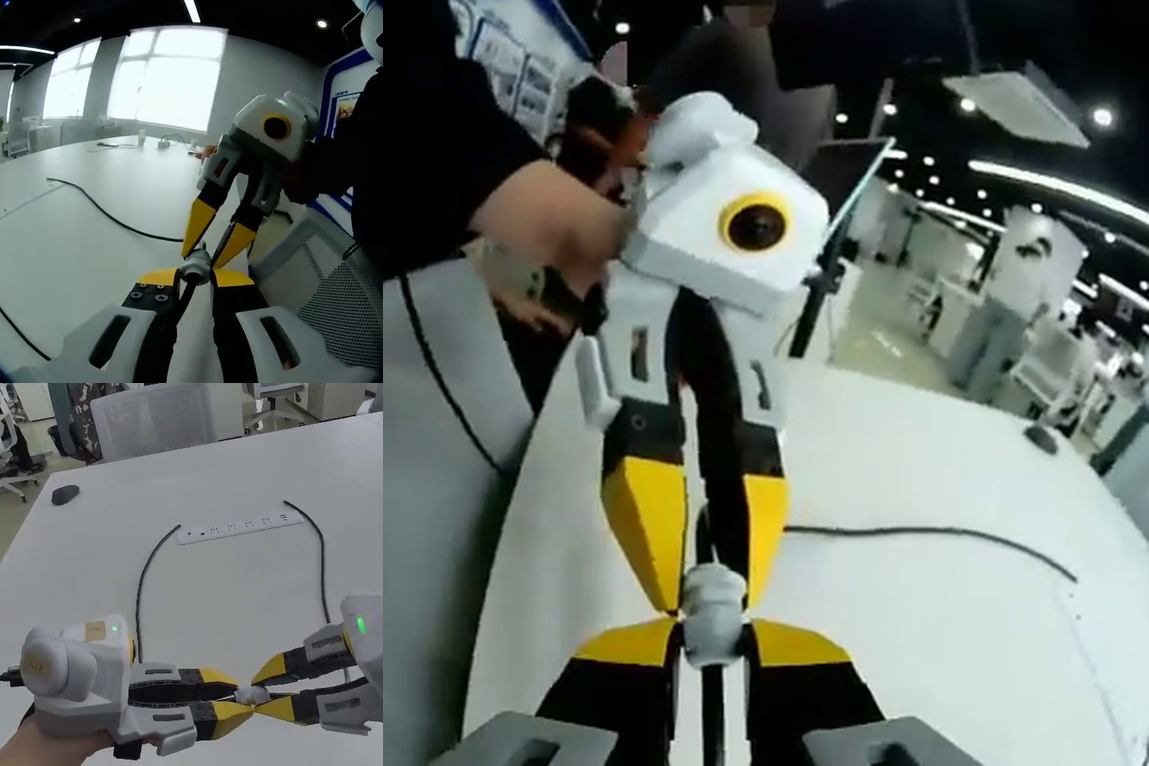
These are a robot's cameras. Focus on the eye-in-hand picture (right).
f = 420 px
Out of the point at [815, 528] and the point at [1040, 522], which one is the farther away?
the point at [1040, 522]
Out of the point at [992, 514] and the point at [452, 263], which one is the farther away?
the point at [992, 514]
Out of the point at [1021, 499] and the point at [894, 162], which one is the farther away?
the point at [894, 162]
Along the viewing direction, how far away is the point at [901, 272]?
around 215.0 inches
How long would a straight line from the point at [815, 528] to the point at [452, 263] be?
around 14.8 inches
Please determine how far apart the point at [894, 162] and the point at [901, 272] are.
around 65.6 inches
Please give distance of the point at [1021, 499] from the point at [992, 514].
around 5.1 inches
